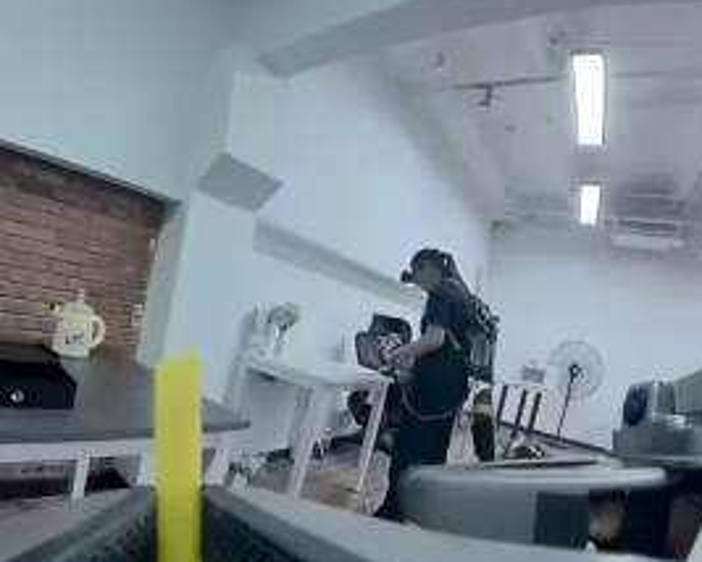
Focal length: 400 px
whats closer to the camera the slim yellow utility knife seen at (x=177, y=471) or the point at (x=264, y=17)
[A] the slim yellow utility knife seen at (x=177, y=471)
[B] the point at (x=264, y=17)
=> A
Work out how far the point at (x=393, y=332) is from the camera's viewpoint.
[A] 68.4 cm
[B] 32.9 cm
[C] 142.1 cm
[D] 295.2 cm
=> D
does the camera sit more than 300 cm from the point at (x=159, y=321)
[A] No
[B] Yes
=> A
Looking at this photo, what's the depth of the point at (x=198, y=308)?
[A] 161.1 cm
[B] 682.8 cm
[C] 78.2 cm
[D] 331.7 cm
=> A
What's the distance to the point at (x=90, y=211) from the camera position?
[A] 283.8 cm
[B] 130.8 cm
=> B
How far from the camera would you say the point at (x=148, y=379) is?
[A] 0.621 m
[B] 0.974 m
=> B
